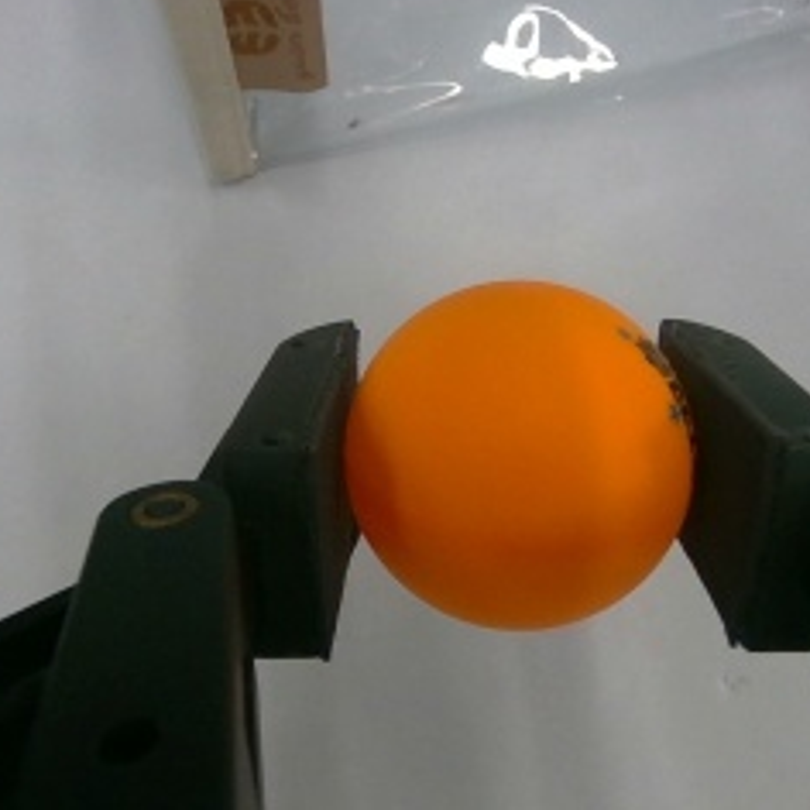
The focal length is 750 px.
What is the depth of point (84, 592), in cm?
6.1
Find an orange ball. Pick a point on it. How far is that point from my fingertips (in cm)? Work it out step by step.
Where the fingertips would meet: at (514, 441), depth ≈ 11.2 cm
Orange ball: at (519, 441), depth ≈ 8.1 cm
Ahead = object depth - fingertip depth = 8.1 - 11.2 = -3.1 cm
Right of the fingertips ≈ -0.2 cm
Down from the fingertips ≈ -0.2 cm
Straight-line distance = √(ahead² + right² + down²) = √((-3.1)² + (-0.2)² + (-0.2)²) = 3.1 cm
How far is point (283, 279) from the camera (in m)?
0.172
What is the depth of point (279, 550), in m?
0.076
